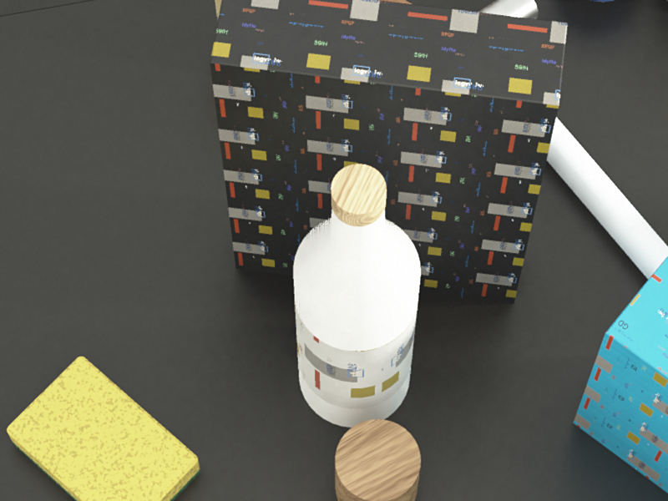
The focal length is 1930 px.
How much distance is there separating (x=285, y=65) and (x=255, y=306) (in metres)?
0.302

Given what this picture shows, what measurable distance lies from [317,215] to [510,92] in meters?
0.219

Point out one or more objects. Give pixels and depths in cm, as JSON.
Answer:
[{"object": "bottle", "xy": [356, 305], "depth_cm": 112.5}, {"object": "box", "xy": [395, 115], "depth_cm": 110.9}]

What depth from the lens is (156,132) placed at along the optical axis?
1.399 meters

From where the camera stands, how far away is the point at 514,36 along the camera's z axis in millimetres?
1087

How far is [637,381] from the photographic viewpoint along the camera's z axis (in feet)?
3.860

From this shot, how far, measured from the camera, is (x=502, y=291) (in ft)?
4.355

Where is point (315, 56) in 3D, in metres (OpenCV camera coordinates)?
(-0.011, -0.109, 1.082)

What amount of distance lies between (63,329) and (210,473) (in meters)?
0.147

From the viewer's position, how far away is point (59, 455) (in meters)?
1.274

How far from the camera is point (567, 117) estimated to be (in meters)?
1.403

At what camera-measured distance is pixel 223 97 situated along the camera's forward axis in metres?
1.118

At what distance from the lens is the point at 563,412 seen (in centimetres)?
131.5

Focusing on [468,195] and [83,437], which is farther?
[83,437]

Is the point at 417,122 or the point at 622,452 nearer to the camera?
the point at 417,122

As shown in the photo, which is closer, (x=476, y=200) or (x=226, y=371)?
(x=476, y=200)

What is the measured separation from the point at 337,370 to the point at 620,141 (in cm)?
31.6

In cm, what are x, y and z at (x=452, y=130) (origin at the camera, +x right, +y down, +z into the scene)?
(6.9, -6.9, 111.6)
